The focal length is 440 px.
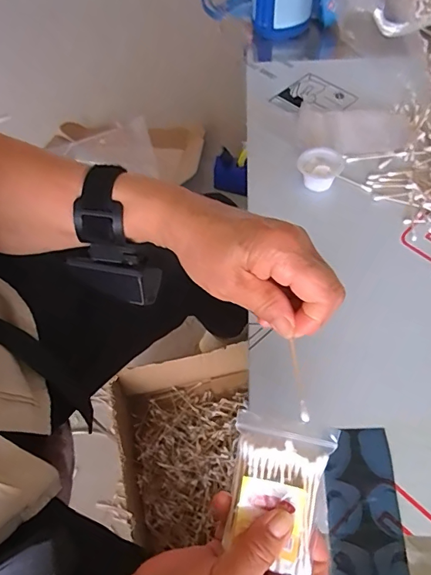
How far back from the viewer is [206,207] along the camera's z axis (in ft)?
0.95

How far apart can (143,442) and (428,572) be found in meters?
0.57

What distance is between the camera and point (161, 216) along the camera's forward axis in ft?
0.97

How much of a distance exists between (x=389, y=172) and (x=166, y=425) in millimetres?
568

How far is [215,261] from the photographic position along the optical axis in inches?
10.89

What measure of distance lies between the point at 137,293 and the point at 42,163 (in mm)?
109

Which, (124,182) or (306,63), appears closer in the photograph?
(124,182)

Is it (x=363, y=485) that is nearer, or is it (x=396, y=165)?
(x=363, y=485)

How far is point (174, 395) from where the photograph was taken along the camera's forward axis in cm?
86.5

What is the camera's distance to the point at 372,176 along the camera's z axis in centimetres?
56.7

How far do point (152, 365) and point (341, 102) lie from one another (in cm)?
51.4

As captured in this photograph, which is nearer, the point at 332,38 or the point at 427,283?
the point at 427,283

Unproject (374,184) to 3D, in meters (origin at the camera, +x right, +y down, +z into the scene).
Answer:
(0.198, -0.122, 0.560)

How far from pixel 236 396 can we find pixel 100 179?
62.5 cm

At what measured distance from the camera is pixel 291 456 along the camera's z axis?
258mm

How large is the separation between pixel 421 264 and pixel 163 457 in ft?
1.75

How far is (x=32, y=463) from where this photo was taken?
0.31 metres

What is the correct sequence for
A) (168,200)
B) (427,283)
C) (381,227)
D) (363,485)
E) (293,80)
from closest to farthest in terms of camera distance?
(168,200) → (363,485) → (427,283) → (381,227) → (293,80)

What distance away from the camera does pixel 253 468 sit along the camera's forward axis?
0.26 metres

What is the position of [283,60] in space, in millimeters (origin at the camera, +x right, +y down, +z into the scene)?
(107, -348, 733)

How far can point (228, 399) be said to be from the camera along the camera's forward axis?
854 mm

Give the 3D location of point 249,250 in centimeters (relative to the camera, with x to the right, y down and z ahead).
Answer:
(2.0, -2.0, 26.5)

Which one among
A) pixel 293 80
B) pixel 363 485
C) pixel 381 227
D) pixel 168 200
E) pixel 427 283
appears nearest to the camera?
pixel 168 200
